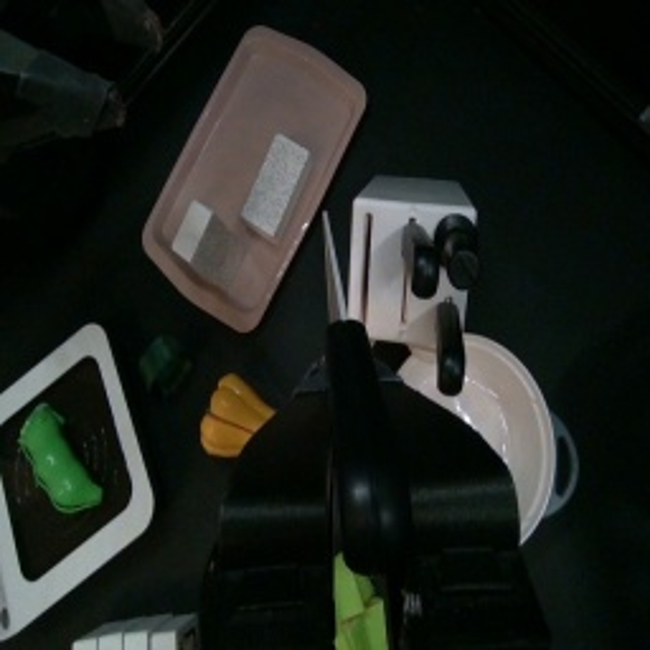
Input: Which object has the greater depth, the point at 194,95 or the point at 105,526?
Output: the point at 194,95
Input: Based on this photo, what's the distance between the point at 62,321 and the point at 597,133?
Output: 21.6 in
Input: The point at 176,458 and the point at 194,95: distance?
Output: 11.7 in
